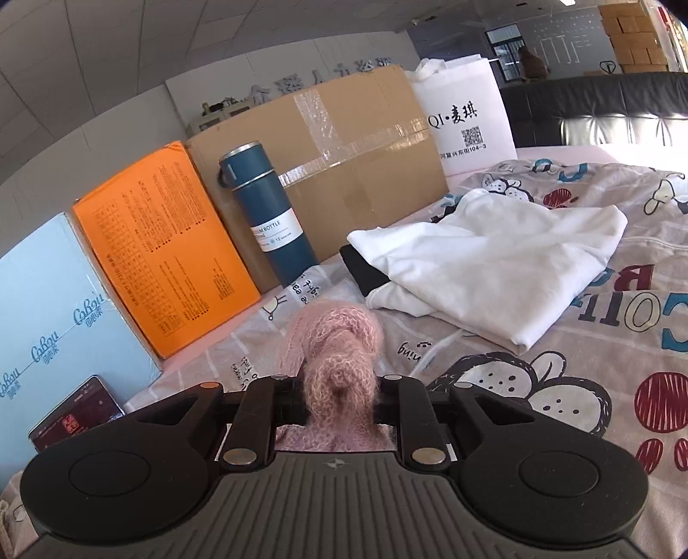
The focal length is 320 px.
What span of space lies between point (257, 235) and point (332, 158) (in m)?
0.183

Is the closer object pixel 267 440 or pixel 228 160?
pixel 267 440

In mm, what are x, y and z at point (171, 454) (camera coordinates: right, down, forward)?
(-33, 34, 53)

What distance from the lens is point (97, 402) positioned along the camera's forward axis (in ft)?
1.040

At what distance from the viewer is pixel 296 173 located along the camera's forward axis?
1.547ft

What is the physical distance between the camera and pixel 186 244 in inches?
16.92

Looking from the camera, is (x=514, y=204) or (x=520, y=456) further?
(x=514, y=204)

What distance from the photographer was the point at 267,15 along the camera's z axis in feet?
8.274

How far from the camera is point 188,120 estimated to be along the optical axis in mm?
3237

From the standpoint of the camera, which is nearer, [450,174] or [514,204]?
[514,204]

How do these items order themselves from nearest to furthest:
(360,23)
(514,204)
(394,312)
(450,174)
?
(394,312) → (514,204) → (450,174) → (360,23)

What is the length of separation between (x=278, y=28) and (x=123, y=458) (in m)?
4.439

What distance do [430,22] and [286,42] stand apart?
2.832 meters

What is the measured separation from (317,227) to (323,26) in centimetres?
462.0

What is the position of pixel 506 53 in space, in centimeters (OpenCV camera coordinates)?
(314.3, -421.0, 401.8)

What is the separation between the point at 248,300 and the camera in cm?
48.5

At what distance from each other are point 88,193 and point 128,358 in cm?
24.4

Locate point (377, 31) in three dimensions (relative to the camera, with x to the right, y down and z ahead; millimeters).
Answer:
(773, -4443, 4267)

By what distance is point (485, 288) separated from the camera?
0.811ft

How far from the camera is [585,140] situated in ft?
3.373

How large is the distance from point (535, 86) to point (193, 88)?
372.0 centimetres

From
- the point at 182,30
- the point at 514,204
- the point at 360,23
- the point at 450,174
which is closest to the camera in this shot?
the point at 514,204

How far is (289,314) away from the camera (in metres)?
0.389
